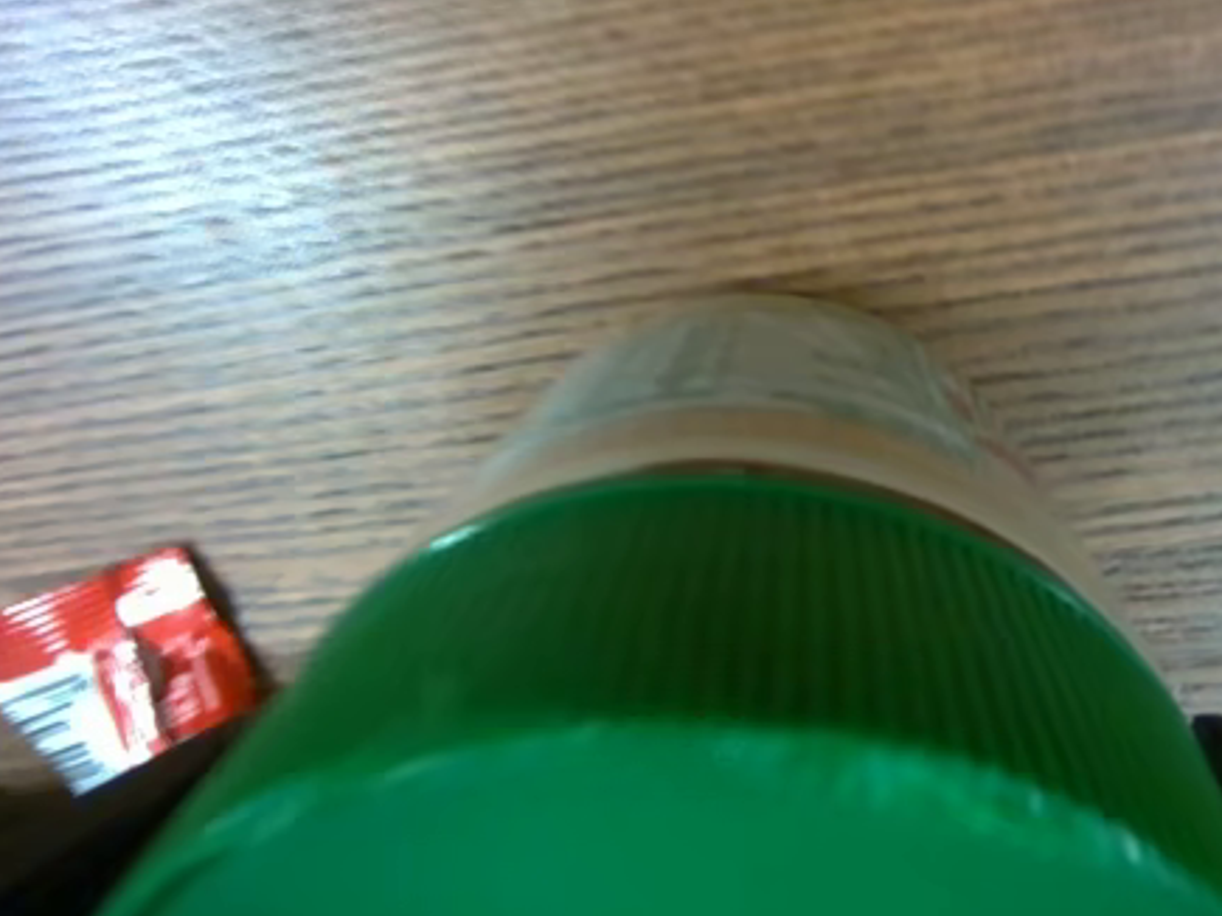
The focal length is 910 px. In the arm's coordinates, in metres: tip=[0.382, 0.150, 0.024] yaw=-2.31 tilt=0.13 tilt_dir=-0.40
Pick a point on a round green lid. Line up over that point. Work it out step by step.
Round green lid: pixel (717, 701)
Spot straight below the gripper: (746, 599)
Error right in the image ≈ 0.001 m
Error up in the image ≈ 0.032 m (measured in the arm's xy plane; from this camera angle, the point appears below the landing spot)
Image right, in the arm's axes = (cos(yaw), sin(yaw)) = (cos(-2.31), sin(-2.31)) = (-0.674, -0.739)
Image up, in the arm's axes = (-sin(yaw), cos(yaw)) = (0.739, -0.674)
Move = error right · image right + error up · image up = 0.001 · (-0.674, -0.739) + 0.032 · (0.739, -0.674) = (0.023, -0.022) m
Goal = tip + move = (0.382, 0.150) + (0.023, -0.022) = (0.405, 0.128) m
Distance to move = √(0.023² + (-0.022)²) = 0.032 m
Lined up to begin with (within 0.02 m)? 0.032 ≥ 0.02, so no
